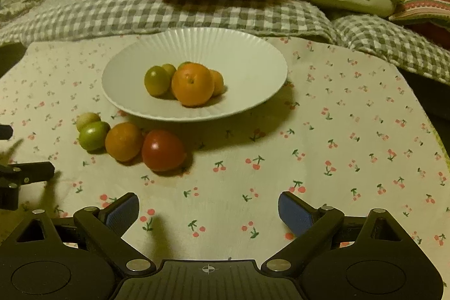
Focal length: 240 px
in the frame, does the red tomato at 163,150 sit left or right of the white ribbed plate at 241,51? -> Left
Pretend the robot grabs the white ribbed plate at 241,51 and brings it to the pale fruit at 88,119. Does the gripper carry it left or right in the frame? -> Left
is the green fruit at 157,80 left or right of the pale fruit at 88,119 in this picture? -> Right
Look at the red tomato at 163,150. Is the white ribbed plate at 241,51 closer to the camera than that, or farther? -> Farther
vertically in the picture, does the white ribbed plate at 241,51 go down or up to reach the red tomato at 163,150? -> Down
